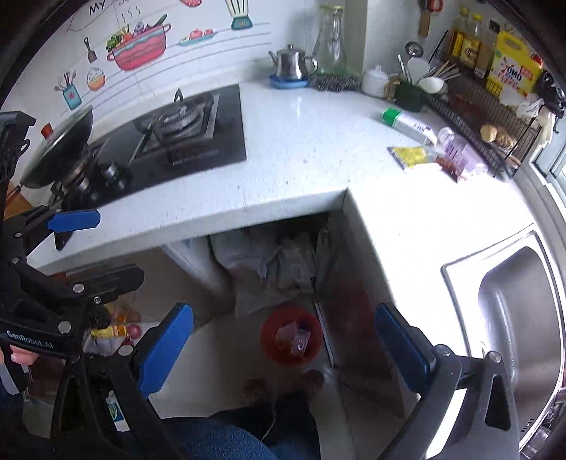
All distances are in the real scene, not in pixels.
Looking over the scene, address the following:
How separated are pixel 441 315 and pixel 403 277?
0.07 m

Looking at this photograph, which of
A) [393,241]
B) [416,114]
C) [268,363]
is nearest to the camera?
[393,241]

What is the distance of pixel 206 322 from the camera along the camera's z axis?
0.96 meters

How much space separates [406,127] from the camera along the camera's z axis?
34.9 centimetres

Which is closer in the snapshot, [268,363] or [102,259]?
[102,259]

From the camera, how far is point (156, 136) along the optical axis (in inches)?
15.13

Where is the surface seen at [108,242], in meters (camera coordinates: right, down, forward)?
(-0.298, -0.001, 0.270)

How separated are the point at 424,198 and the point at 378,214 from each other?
9.6 cm

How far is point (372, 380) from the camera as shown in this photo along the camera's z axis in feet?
1.12

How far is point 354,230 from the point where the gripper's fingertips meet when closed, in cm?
18.6

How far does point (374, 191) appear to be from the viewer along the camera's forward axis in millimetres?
280

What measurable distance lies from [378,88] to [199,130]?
46.7 centimetres

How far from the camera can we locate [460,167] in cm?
28.6

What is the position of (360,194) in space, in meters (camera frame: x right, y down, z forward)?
(0.104, -0.067, 0.278)

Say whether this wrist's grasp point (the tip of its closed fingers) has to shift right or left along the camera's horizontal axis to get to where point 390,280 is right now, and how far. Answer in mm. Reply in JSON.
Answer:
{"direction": "right", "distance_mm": 115}

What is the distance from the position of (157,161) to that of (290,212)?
0.920 feet

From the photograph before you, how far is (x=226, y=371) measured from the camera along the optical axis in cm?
83.6

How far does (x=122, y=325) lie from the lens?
80.5 cm

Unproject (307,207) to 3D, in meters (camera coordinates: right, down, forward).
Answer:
(0.032, -0.051, 0.311)

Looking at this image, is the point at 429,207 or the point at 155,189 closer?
the point at 429,207

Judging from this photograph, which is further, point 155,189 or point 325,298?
point 325,298

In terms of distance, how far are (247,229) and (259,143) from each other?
11.90 inches

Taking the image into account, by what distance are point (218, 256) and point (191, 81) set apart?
578mm

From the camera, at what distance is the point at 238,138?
34.9 cm

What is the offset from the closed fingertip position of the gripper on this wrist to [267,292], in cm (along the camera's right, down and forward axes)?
(-7.4, 16.8, 73.3)

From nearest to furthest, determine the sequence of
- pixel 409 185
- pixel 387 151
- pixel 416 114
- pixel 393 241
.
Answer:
pixel 393 241 → pixel 409 185 → pixel 387 151 → pixel 416 114

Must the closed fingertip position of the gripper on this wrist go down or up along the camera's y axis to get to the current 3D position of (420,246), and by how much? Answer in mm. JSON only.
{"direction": "up", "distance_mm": 31}
